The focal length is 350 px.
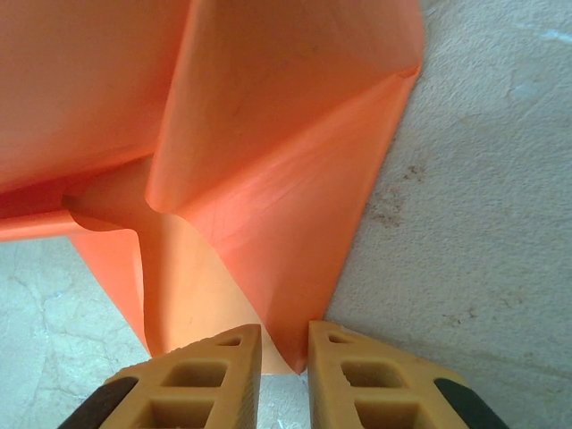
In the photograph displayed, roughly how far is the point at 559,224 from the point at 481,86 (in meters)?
0.03

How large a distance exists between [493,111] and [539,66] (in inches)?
0.40

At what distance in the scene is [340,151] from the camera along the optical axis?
0.08 metres

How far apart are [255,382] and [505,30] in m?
0.09

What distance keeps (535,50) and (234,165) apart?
64 mm

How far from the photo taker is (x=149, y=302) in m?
0.11

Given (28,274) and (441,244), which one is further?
(28,274)

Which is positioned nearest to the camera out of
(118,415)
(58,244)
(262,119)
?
(118,415)

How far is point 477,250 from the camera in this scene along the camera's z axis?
0.07m

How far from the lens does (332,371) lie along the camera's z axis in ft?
0.22

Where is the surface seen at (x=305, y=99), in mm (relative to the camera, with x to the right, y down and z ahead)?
(4, -23, 73)

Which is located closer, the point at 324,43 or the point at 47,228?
the point at 324,43

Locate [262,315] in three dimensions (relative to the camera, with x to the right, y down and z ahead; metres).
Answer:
(-0.006, 0.028, 0.096)

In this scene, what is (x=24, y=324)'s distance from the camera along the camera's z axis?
0.18m

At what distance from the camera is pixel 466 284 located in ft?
0.25

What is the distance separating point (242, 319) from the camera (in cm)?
10.3

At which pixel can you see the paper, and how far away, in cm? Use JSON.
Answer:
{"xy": [268, 134], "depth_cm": 7.8}

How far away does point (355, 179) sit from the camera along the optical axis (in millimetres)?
79
